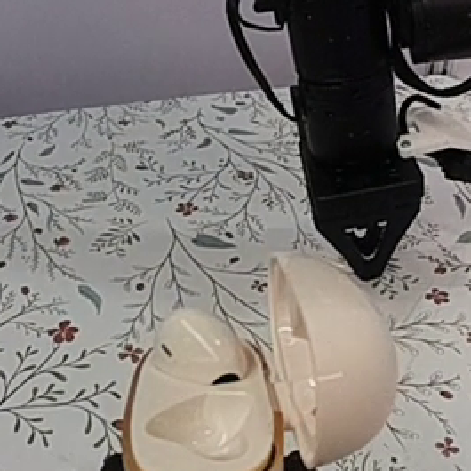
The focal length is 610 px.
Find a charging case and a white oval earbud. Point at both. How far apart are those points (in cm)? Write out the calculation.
Charging case: pixel (203, 441), depth ≈ 7.4 cm
White oval earbud: pixel (199, 349), depth ≈ 9.3 cm
Difference in the image plane ≈ 0.7 cm
Depth difference = 9.3 - 7.4 = 1.9 cm
Distance = sqrt(difference in the image plane^2 + depth difference^2) = sqrt(0.7^2 + 1.9^2) = 2.0 cm
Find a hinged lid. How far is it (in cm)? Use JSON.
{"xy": [333, 349], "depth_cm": 7.5}
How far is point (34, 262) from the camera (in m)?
0.420
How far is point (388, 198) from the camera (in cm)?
33.0
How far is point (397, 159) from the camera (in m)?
0.344
